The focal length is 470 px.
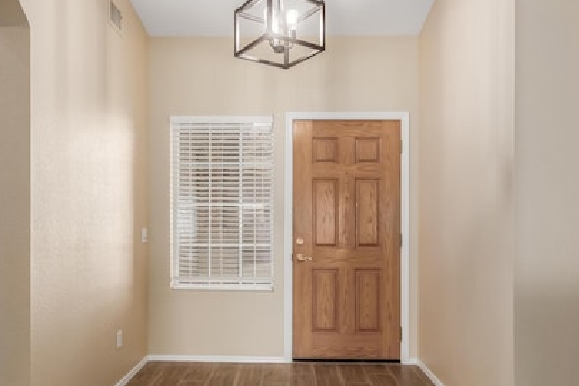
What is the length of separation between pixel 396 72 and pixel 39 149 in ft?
10.0

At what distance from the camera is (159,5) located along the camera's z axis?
12.7ft

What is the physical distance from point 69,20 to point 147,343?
2.71 m

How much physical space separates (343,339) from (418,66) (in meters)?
2.53

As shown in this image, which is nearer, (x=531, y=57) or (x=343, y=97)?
(x=531, y=57)

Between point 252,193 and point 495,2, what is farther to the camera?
point 252,193

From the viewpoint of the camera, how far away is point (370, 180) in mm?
4193

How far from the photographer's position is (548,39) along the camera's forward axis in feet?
7.93

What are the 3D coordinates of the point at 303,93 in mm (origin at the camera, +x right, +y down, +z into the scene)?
(123, -880, 4219)

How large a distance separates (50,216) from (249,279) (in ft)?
6.70

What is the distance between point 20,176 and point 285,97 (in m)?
2.47

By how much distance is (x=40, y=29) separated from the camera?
239 cm

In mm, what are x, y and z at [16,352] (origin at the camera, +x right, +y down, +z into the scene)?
(-1321, 772, 2188)

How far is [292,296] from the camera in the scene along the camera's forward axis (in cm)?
413

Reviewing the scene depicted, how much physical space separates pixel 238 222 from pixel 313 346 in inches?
51.2

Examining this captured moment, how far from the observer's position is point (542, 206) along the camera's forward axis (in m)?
2.37

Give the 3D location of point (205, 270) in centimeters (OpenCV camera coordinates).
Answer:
(-76, 71, 416)

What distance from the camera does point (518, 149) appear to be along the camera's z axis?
239cm

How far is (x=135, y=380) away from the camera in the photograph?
11.7ft

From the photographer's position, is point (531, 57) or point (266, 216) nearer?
point (531, 57)

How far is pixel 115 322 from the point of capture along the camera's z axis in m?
3.32
